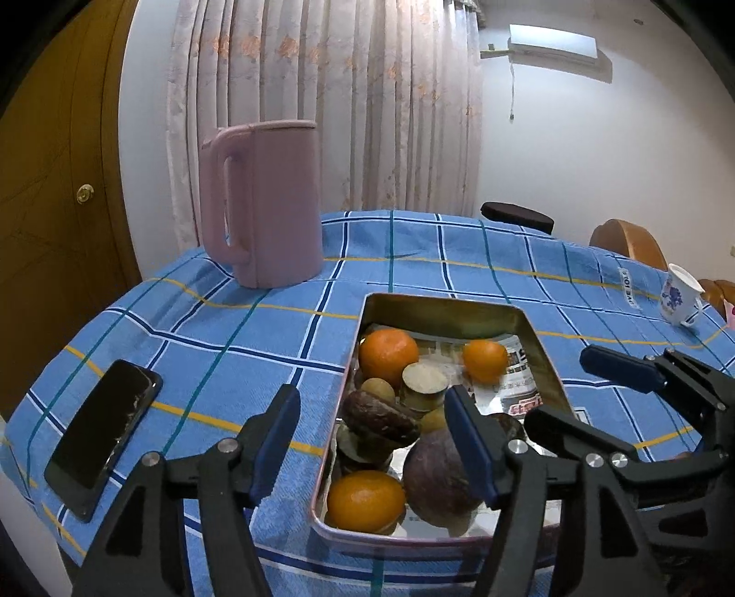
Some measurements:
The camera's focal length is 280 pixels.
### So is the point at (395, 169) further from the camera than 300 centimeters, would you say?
No.

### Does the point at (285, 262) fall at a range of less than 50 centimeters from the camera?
Yes.

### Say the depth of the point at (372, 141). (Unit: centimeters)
Around 123.0 centimeters.

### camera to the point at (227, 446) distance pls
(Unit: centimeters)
Around 7.1 centimeters.

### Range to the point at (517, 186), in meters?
Around 2.168 meters.

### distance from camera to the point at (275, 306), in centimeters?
Around 31.0 centimeters.

